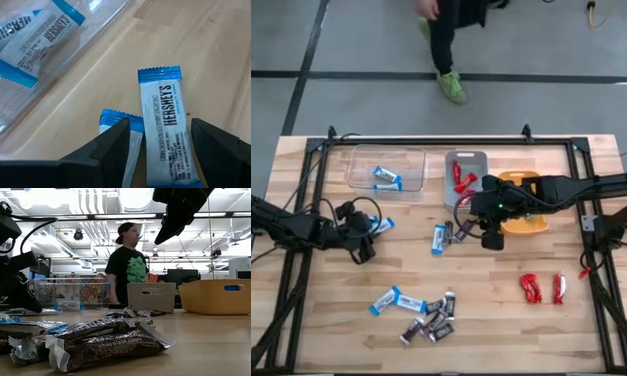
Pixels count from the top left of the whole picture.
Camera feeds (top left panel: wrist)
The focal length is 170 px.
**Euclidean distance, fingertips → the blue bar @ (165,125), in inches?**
approx. 0.1 in

